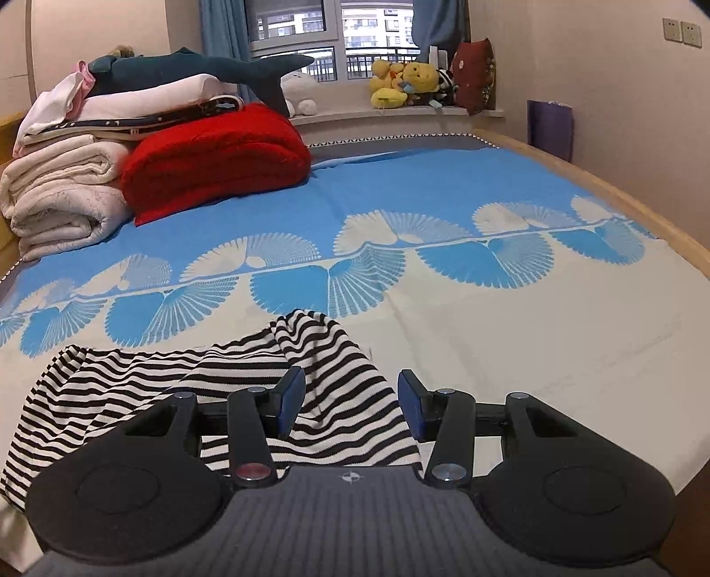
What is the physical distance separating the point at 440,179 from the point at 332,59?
1.58m

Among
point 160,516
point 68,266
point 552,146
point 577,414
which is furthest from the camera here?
point 552,146

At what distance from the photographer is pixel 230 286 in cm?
53.6

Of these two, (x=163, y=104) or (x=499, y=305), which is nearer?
(x=499, y=305)

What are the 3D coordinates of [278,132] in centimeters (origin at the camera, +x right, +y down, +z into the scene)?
(-20.6, -46.2, 82.5)

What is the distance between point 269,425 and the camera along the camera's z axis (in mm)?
89

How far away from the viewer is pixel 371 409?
0.943 feet

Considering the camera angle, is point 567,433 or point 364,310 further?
point 364,310

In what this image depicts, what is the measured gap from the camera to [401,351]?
0.38 meters

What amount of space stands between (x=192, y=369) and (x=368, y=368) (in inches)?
7.08

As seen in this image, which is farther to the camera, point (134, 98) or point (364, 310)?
point (134, 98)

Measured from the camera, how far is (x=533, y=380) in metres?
0.33

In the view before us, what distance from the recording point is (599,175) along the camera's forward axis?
101.8 cm

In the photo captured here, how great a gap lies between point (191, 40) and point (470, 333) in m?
1.85

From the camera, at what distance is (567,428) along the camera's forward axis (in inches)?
2.66

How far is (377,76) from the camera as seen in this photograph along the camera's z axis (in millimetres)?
1330

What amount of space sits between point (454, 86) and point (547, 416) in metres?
1.67

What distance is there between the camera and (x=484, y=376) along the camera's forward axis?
13.42 inches

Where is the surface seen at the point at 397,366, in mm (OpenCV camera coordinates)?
(50, 75, 366)

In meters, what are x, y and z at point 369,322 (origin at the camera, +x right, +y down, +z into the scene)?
(0.021, 0.030, 0.431)

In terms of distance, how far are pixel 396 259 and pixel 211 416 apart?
1.601 feet

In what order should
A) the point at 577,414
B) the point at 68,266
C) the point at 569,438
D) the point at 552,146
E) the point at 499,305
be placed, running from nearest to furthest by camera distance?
1. the point at 569,438
2. the point at 577,414
3. the point at 499,305
4. the point at 68,266
5. the point at 552,146

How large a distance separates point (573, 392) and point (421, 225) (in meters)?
0.43
